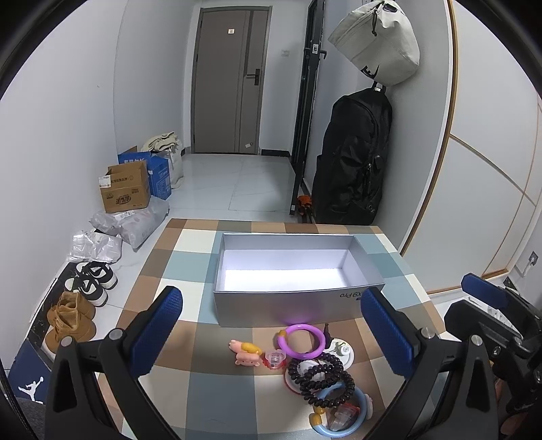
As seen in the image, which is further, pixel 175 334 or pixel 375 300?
pixel 175 334

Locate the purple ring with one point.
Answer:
(301,341)

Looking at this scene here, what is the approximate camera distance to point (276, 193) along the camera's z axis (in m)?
1.58

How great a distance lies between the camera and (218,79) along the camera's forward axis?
6.284 ft

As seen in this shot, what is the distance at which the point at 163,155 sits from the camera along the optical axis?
1.26 metres

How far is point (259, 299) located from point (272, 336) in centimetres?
5.8

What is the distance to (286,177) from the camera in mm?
1906

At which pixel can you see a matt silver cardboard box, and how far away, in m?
(284, 304), 0.198 m

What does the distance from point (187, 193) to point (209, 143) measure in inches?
49.49

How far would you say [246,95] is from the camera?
6.785 feet

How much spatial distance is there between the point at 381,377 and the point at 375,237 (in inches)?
11.48

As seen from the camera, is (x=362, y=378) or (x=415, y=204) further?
(x=415, y=204)

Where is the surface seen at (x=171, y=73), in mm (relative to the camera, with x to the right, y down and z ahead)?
(-988, -1578, 1472)

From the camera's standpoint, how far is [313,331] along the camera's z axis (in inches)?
8.34

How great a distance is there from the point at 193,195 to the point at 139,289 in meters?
1.29

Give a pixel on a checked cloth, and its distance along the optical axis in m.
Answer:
(189, 257), 0.305 m

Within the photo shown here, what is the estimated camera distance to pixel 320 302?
20.2 centimetres

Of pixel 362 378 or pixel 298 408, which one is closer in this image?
pixel 298 408

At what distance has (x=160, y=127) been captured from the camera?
1.58 metres

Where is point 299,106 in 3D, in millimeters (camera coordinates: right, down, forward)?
(311, -1325, 1926)
